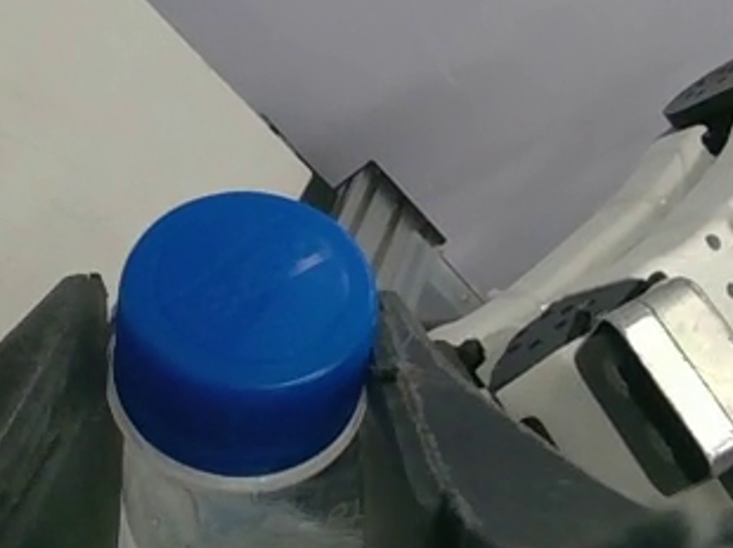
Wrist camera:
**Question:** Say right or left: which way should the cap @ x=244, y=289 move to be centred horizontally in this photo?
**Answer:** right

**Question:** Is the width of the cap @ x=244, y=289 greater than 4 cm? (Y/N)
**Answer:** N

